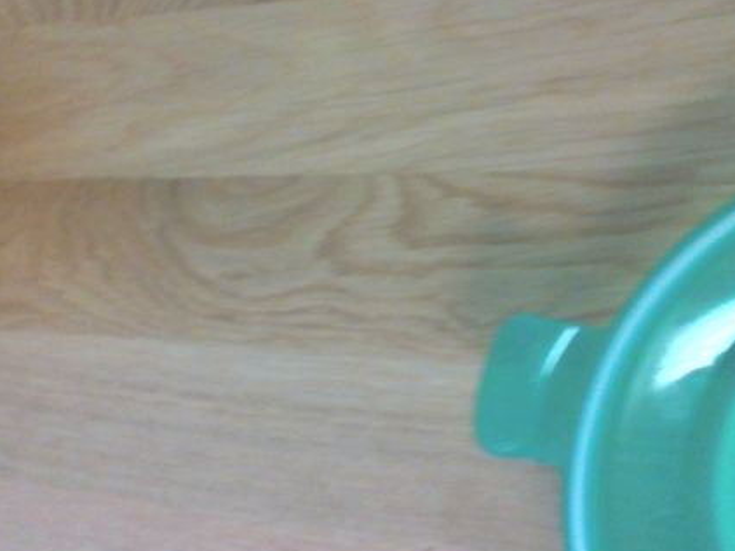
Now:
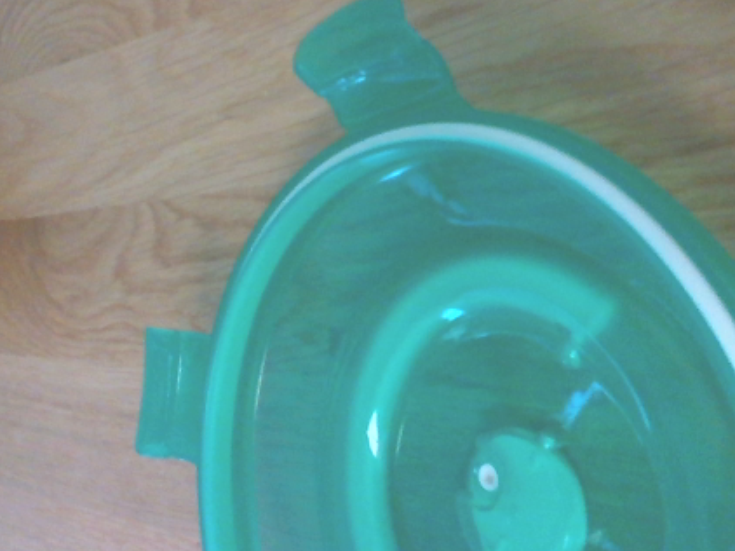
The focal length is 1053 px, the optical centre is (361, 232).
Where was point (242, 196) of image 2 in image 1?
[569, 179]
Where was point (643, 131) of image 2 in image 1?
out of view
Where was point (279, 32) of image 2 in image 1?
[655, 8]
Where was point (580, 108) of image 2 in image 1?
out of view
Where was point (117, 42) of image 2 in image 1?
out of view
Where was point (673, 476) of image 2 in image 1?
out of view
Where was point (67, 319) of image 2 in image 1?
[223, 298]
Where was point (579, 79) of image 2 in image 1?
out of view
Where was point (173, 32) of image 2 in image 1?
out of view
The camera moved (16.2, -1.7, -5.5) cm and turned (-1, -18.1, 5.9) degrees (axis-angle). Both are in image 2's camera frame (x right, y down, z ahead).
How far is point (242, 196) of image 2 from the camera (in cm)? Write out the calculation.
In image 1: (569, 179)
Lens distortion: small
Without the rotation = (569, 179) rotated by (1, 18.1, -5.9) degrees = (942, 110)
Parallax in x = 942 - 242 = 700 px
Pixels from centre = 942 - 361 = 581 px
Depth = (focal length * move right - pixels from centre * move ahead) / parallax = (1053 * 16.2 - 581 * (-5.5)) / 700 = (17058.6 - (-3195.5)) / 700 = 20254.1 / 700 = 28.9 cm
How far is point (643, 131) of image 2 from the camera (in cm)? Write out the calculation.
In image 1: out of view, so can't triangulate
Depth by eye ~ 19.8 cm
